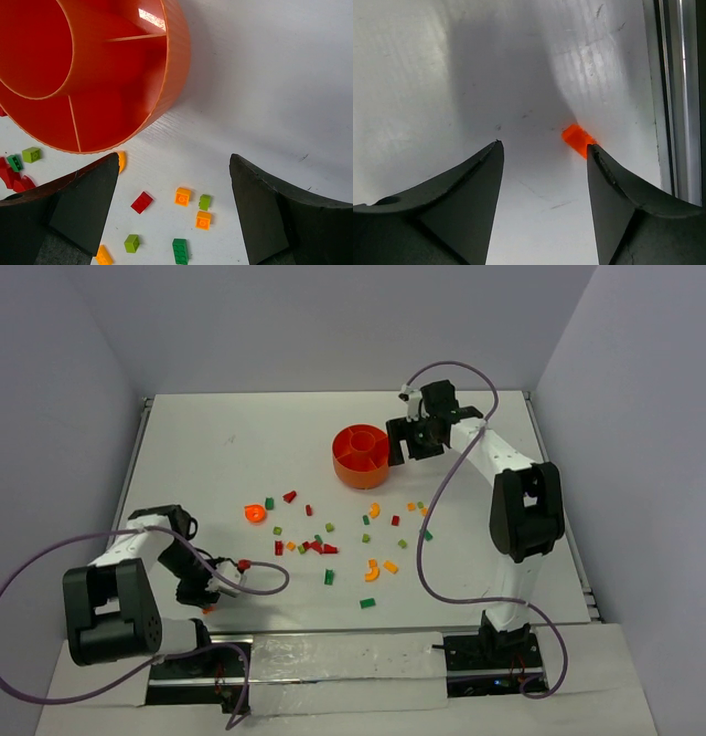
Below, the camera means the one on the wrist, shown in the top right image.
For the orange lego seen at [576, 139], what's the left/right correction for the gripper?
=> 1.8 centimeters to the right.
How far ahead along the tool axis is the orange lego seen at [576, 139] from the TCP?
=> That'd be 1.5 centimeters.
